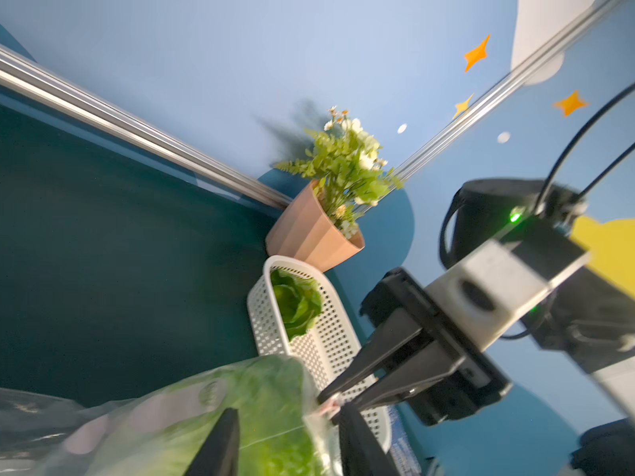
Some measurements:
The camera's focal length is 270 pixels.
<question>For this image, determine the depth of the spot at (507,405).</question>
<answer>~0.676 m</answer>
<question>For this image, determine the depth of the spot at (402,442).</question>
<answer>~0.648 m</answer>
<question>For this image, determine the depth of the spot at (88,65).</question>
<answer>~0.345 m</answer>
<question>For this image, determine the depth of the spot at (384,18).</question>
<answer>~0.499 m</answer>
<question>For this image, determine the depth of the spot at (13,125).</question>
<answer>~0.318 m</answer>
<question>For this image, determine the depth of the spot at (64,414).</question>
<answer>~0.211 m</answer>
